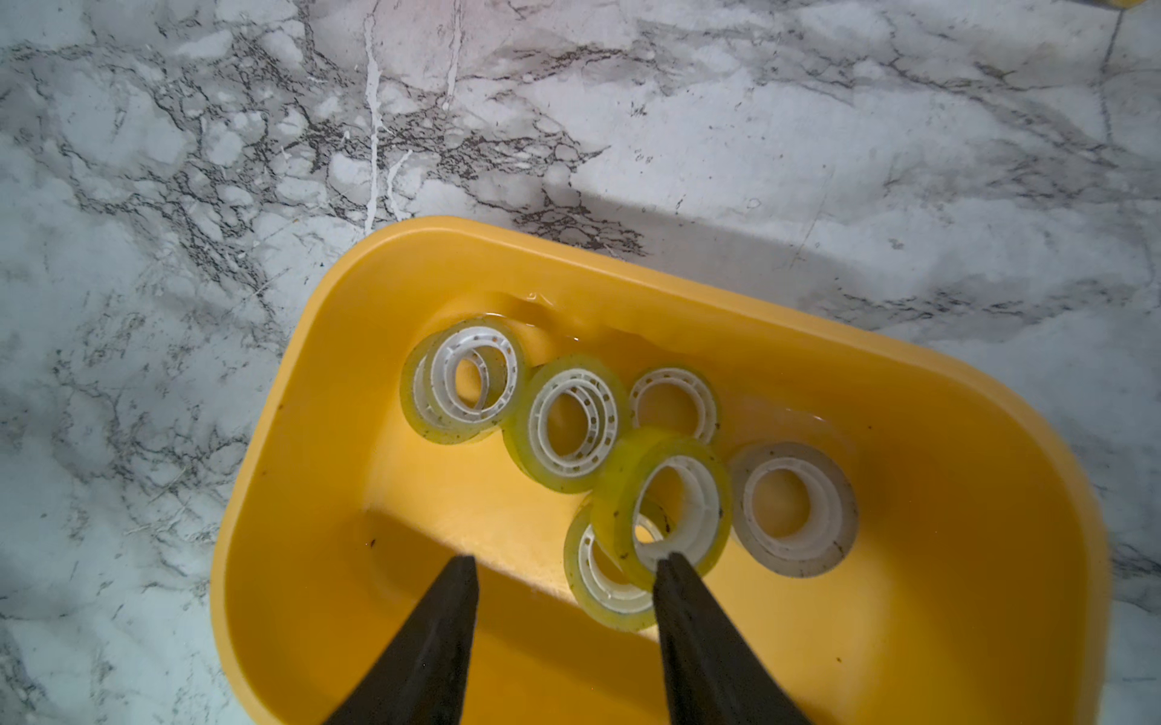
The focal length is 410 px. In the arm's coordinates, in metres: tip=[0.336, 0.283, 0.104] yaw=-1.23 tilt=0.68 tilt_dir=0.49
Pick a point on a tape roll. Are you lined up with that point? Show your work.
Tape roll: pixel (650, 449)
Going straight down, the gripper lands at: (590, 534)
Error right in the picture ≈ 0.022 m
Error up in the picture ≈ 0.029 m
Picture right, in the arm's axes = (cos(yaw), sin(yaw)) = (cos(-1.23), sin(-1.23)) = (0.334, -0.942)
Picture up, in the arm's axes = (-sin(yaw), cos(yaw)) = (0.942, 0.334)
Move = error right × picture right + error up × picture up = 0.022 × (0.334, -0.942) + 0.029 × (0.942, 0.334) = (0.035, -0.011) m
New position = tip + move = (0.336, 0.283) + (0.035, -0.011) = (0.371, 0.272) m
Distance to move = √(0.035² + (-0.011)²) = 0.037 m
Lined up (within 0.02 m)? 0.037 ≥ 0.02, so no
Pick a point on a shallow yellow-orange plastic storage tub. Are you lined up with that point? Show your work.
Shallow yellow-orange plastic storage tub: pixel (949, 628)
Going straight down, the gripper lands at: (590, 534)
Error right in the picture ≈ 0.118 m
Error up in the picture ≈ -0.024 m
Picture right, in the arm's axes = (cos(yaw), sin(yaw)) = (cos(-1.23), sin(-1.23)) = (0.334, -0.942)
Picture up, in the arm's axes = (-sin(yaw), cos(yaw)) = (0.942, 0.334)
Move = error right × picture right + error up × picture up = 0.118 × (0.334, -0.942) + (-0.024) × (0.942, 0.334) = (0.017, -0.119) m
New position = tip + move = (0.336, 0.283) + (0.017, -0.119) = (0.353, 0.164) m
Distance to move = √(0.017² + (-0.119)²) = 0.120 m
Lined up (within 0.02 m)? 0.120 ≥ 0.02, so no
